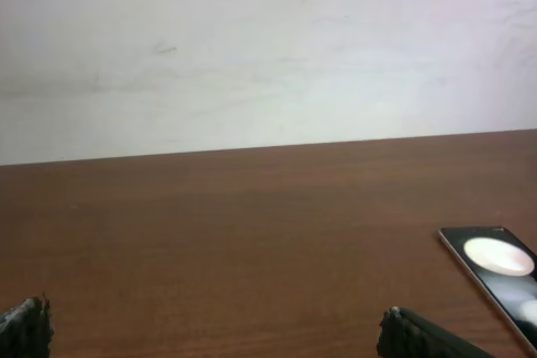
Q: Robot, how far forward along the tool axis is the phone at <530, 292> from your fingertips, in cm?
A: 17.0cm
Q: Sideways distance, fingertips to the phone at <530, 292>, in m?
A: Right 0.269m
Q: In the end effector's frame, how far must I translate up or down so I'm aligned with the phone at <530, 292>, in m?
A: Down 0.137m
